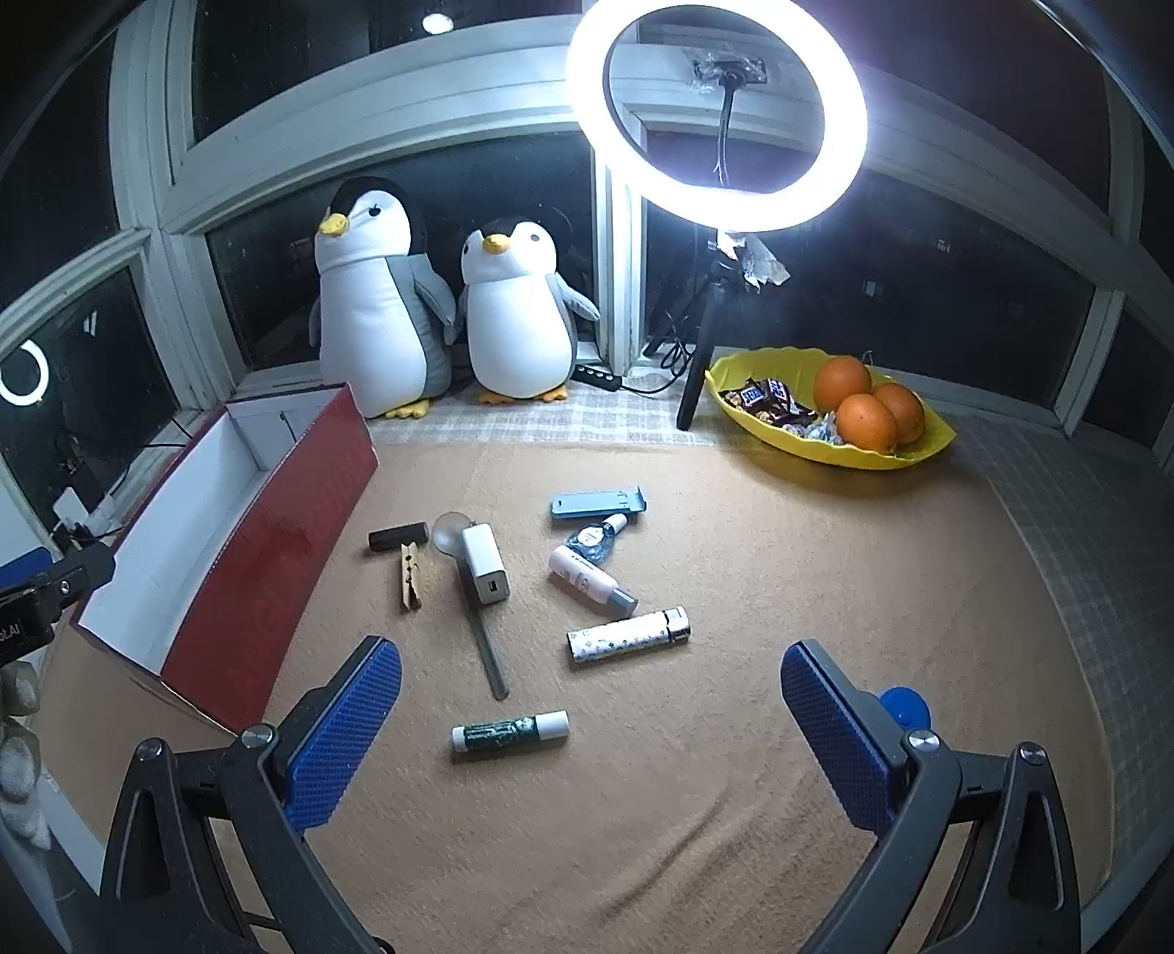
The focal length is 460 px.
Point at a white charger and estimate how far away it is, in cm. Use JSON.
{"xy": [486, 568], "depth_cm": 30.4}
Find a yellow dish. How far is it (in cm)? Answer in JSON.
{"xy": [792, 365], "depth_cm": 50.5}
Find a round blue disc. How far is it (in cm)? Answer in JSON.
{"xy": [907, 707], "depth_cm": 22.9}
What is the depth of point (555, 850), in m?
0.201
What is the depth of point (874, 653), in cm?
27.5
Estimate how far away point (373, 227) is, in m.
0.382
